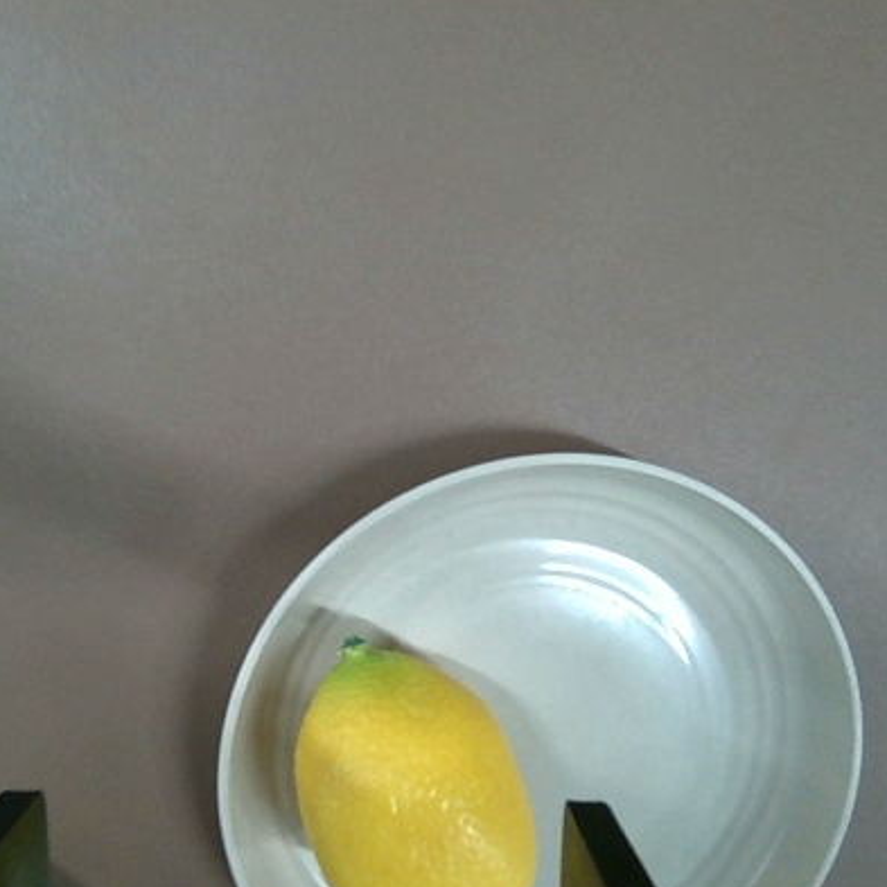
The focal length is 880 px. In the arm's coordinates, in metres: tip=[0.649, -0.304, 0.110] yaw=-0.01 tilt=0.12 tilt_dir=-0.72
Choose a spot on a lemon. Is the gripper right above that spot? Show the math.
Lemon: at (416, 818)
Spot straight below the gripper: (297, 662)
Error right in the picture: about 0.029 m
Error up in the picture: about -0.026 m
Picture right, in the arm's axes = (cos(yaw), sin(yaw)) = (cos(-0.01), sin(-0.01)) = (1.000, -0.010)
Picture up, in the arm's axes = (-sin(yaw), cos(yaw)) = (0.010, 1.000)
Move = error right * picture right + error up * picture up = 0.029 * (1.000, -0.010) + (-0.026) * (0.010, 1.000) = (0.029, -0.026) m
New position = tip + move = (0.649, -0.304) + (0.029, -0.026) = (0.678, -0.330) m
Length of the move = sqrt(0.029^2 + (-0.026)^2) = 0.039 m
Lined up (within 0.02 m)? 0.039 >= 0.02, so no
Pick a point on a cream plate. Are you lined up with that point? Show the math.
Cream plate: at (657, 657)
Spot straight below the gripper: (297, 662)
Error right in the picture: about 0.115 m
Error up in the picture: about -0.006 m
Picture right, in the arm's axes = (cos(yaw), sin(yaw)) = (cos(-0.01), sin(-0.01)) = (1.000, -0.010)
Picture up, in the arm's axes = (-sin(yaw), cos(yaw)) = (0.010, 1.000)
Move = error right * picture right + error up * picture up = 0.115 * (1.000, -0.010) + (-0.006) * (0.010, 1.000) = (0.115, -0.007) m
New position = tip + move = (0.649, -0.304) + (0.115, -0.007) = (0.764, -0.311) m
Length of the move = sqrt(0.115^2 + (-0.007)^2) = 0.115 m
Lined up (within 0.02 m)? 0.115 >= 0.02, so no
